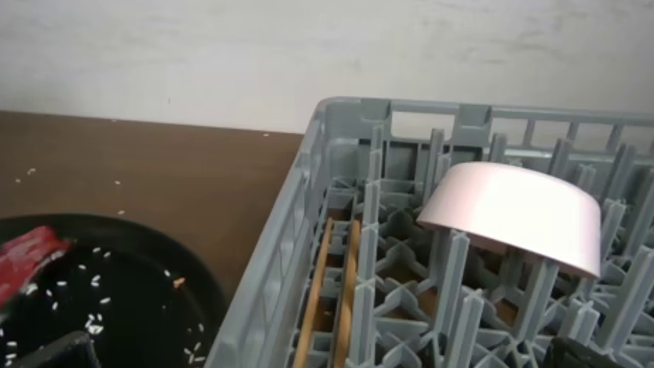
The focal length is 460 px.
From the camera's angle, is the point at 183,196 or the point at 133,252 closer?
the point at 133,252

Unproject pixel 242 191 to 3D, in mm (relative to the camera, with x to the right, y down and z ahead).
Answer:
(-92, 9, 500)

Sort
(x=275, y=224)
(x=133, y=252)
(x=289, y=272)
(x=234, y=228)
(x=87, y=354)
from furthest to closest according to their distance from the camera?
(x=234, y=228), (x=133, y=252), (x=289, y=272), (x=275, y=224), (x=87, y=354)

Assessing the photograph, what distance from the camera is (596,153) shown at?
456mm

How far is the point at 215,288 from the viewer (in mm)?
340

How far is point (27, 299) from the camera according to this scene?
1.110ft

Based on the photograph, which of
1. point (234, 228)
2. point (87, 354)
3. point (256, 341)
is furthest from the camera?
point (234, 228)

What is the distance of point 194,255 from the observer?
36.7cm

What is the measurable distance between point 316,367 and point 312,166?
0.503 feet

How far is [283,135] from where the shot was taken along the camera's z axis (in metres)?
0.64

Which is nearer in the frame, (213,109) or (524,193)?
(524,193)

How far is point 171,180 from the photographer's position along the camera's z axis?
519 mm

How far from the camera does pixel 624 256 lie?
0.38 meters

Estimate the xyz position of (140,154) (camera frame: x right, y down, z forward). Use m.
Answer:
(-0.237, -0.037, 0.577)

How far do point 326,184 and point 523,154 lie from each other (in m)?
0.20

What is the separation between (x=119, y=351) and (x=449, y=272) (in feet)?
0.72

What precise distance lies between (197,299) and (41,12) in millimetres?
522

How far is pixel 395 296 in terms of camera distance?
0.33 meters

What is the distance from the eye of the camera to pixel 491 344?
299 millimetres

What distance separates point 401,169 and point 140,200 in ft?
0.91

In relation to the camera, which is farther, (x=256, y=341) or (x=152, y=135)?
(x=152, y=135)

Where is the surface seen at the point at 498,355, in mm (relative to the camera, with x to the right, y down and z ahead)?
(108, 108, 288)

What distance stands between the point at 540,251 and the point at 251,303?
6.32 inches
